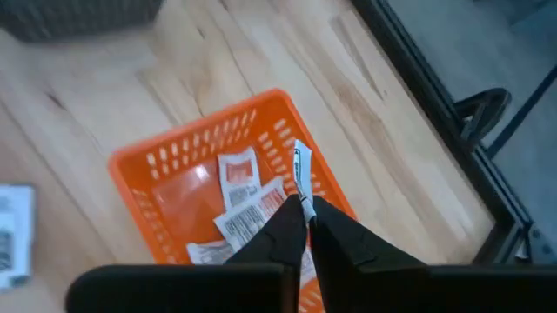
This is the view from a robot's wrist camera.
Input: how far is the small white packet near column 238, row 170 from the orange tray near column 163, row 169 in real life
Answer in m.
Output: ~0.056 meters.
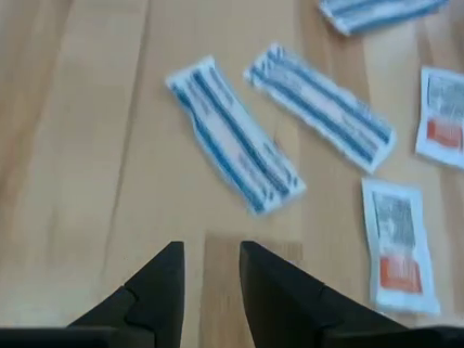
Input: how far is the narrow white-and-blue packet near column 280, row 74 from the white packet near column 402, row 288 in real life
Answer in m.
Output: ~0.130 meters.
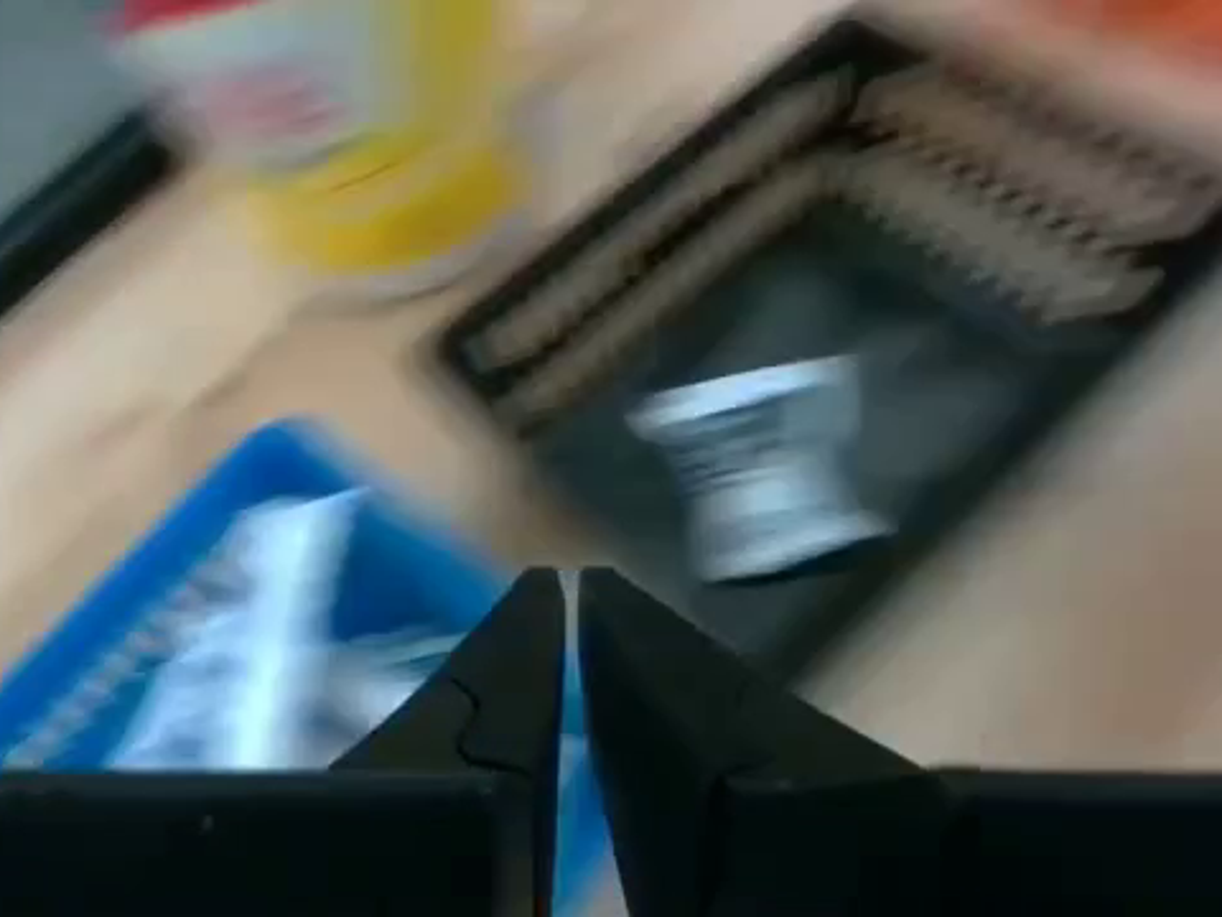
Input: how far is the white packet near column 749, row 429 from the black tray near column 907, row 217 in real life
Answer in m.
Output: ~0.085 meters.
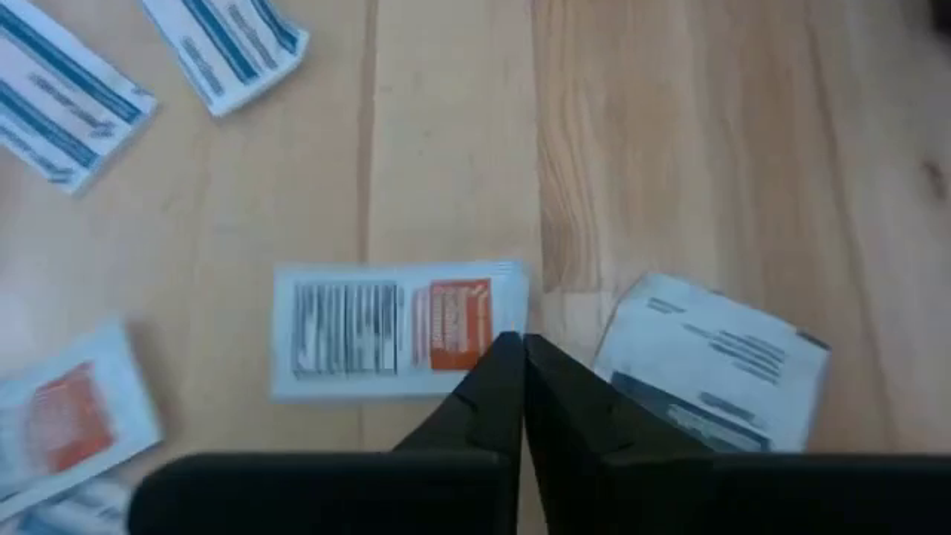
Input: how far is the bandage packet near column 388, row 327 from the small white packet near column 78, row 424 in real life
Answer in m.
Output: ~0.074 meters.
